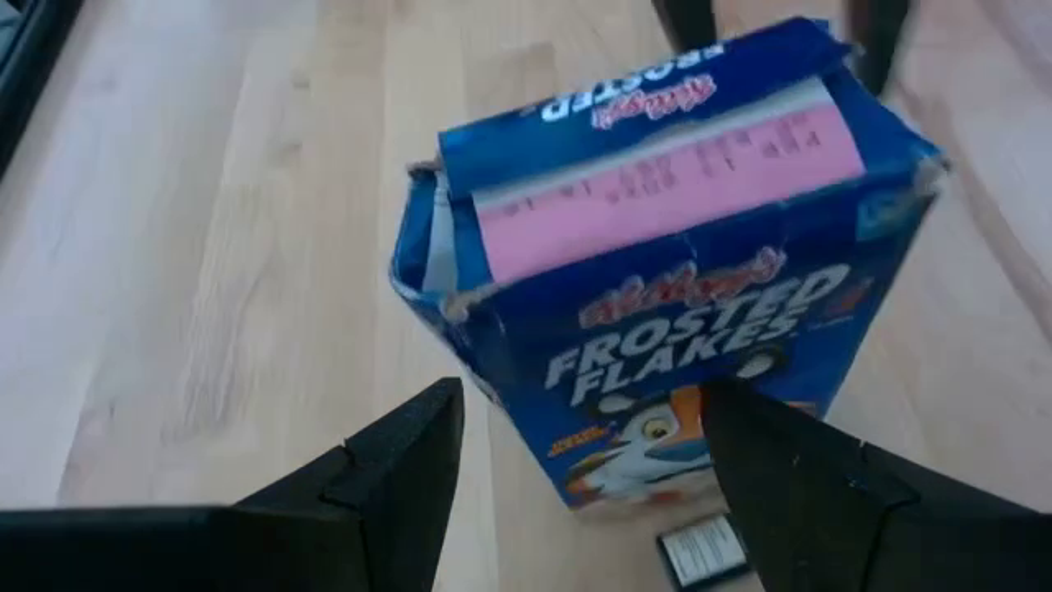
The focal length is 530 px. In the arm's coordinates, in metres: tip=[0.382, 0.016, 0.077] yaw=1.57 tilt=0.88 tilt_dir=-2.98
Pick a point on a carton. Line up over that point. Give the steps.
Carton: pixel (659, 282)
Spot straight below the gripper: (579, 394)
Error right in the image ≈ 0.015 m
Error up in the image ≈ 0.000 m
Image right, in the arm's axes = (cos(yaw), sin(yaw)) = (cos(1.57), sin(1.57)) = (0.001, 1.000)
Image up, in the arm's axes = (-sin(yaw), cos(yaw)) = (-1.000, 0.001)
Move = error right × image right + error up × image up = 0.015 × (0.001, 1.000) + 0.000 × (-1.000, 0.001) = (0.000, 0.015) m
Target = tip + move = (0.382, 0.016) + (0.000, 0.015) = (0.382, 0.031) m
Distance to move = √(0.000² + 0.015²) = 0.015 m
Already lined up (within 0.02 m)? 0.015 < 0.02, so yes
